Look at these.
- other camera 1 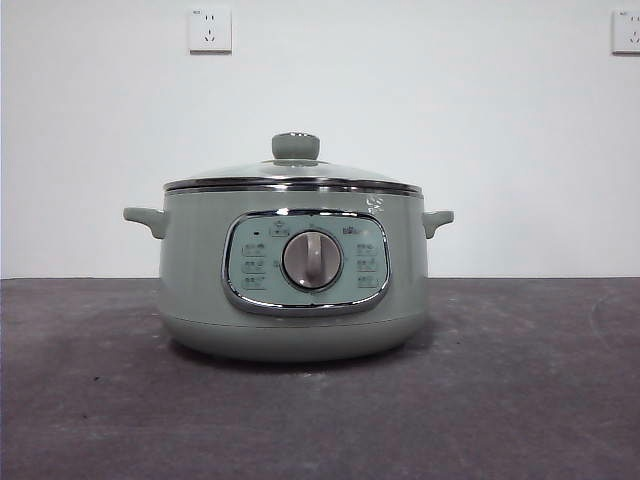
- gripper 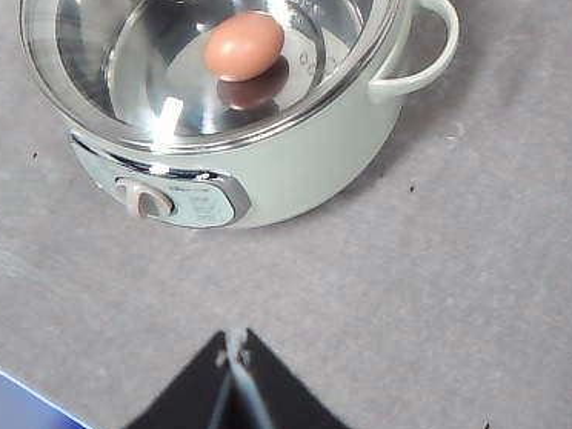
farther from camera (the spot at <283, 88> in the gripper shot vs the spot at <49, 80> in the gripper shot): The spot at <283, 88> in the gripper shot.
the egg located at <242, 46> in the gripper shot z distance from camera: 47.4cm.
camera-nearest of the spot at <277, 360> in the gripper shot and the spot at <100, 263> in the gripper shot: The spot at <277, 360> in the gripper shot.
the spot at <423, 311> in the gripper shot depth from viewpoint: 47.0cm.
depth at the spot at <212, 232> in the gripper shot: 51.1cm.
